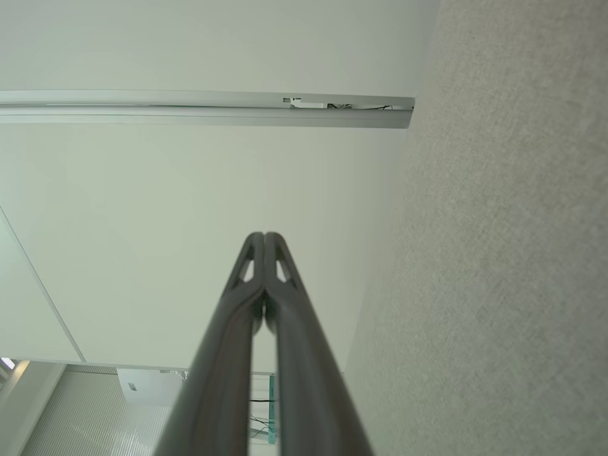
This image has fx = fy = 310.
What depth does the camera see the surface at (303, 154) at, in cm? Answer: 69.1cm.
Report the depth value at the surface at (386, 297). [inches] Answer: 15.9in.
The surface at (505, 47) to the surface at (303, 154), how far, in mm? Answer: 510mm.
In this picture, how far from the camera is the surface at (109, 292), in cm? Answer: 94.7cm.
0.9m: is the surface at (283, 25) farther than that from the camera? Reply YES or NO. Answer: NO.
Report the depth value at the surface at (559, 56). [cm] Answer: 16.1cm.
